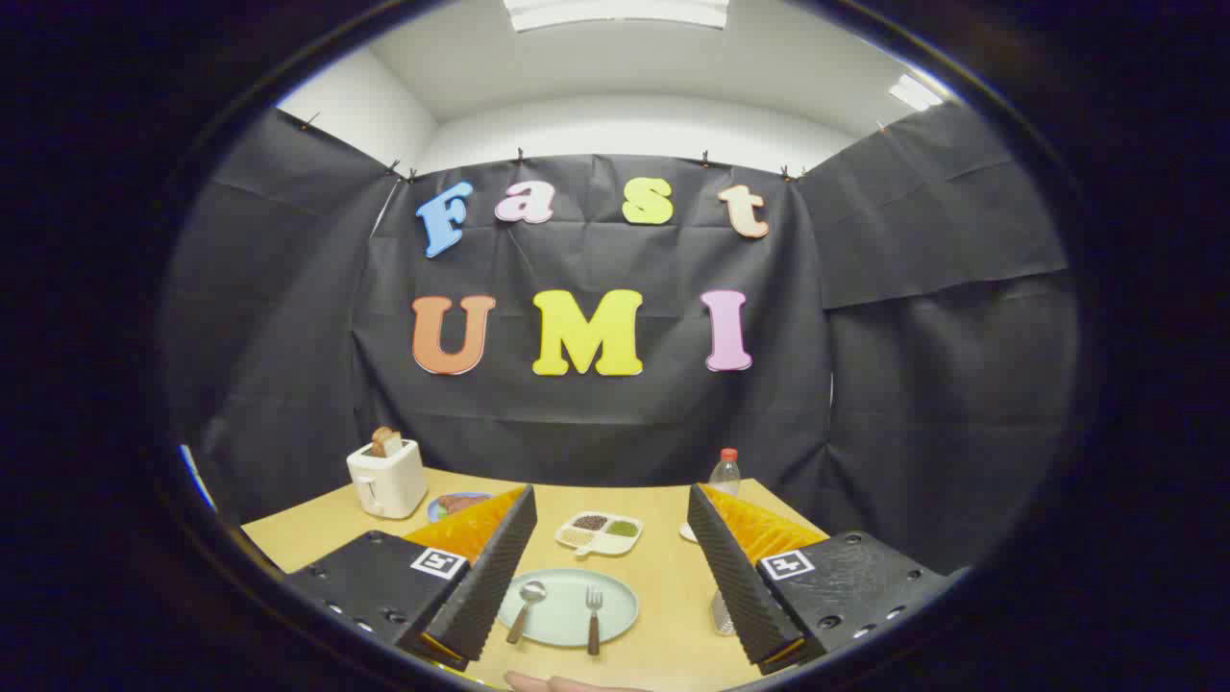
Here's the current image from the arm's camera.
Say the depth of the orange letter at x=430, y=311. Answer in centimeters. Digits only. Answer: 93.0
